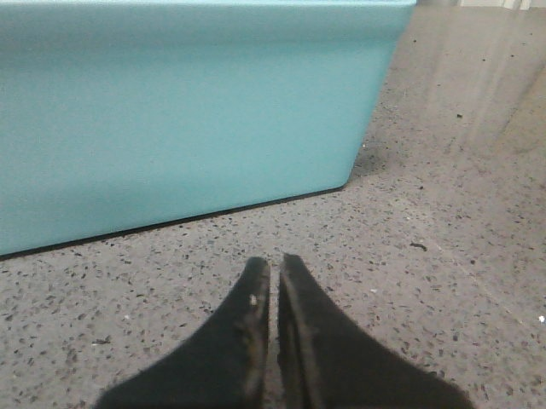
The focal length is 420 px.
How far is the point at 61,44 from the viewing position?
13.3 cm

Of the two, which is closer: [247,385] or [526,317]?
[247,385]

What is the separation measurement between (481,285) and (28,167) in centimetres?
19.3

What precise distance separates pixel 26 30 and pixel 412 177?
0.21 m

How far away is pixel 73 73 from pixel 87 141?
0.085 feet

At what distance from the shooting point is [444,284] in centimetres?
19.0

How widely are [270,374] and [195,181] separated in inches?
3.42

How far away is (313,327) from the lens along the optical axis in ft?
0.25

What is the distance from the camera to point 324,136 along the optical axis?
0.21m

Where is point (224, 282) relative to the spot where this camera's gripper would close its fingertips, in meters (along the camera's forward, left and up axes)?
(0.060, 0.020, -0.007)

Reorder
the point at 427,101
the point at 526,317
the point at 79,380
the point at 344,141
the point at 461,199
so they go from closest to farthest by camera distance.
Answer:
the point at 79,380 < the point at 526,317 < the point at 344,141 < the point at 461,199 < the point at 427,101

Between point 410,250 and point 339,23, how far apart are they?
111 millimetres

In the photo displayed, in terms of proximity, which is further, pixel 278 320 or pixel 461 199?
pixel 461 199

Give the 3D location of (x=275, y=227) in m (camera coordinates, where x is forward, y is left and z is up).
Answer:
(0.209, -0.001, -0.020)

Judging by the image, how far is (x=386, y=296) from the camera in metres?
0.18

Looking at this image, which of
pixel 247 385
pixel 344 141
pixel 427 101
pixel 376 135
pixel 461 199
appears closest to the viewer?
pixel 247 385

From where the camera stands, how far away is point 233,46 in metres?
0.16

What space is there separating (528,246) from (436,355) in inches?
3.90

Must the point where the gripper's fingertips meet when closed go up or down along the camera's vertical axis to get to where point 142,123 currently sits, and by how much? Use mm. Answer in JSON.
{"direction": "up", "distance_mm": 58}

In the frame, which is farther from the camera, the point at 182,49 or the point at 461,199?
the point at 461,199

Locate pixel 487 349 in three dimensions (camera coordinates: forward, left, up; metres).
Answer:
(0.163, -0.082, -0.062)

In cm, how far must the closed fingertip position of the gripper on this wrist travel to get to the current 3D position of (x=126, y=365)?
6.1

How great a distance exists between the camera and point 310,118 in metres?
0.20

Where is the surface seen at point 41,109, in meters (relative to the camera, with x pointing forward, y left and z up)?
(0.142, 0.077, 0.026)

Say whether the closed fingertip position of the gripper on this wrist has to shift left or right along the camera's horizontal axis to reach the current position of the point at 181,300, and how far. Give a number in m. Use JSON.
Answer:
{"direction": "left", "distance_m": 0.036}

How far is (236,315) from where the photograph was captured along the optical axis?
0.08 metres

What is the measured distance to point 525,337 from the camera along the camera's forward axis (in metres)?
0.17
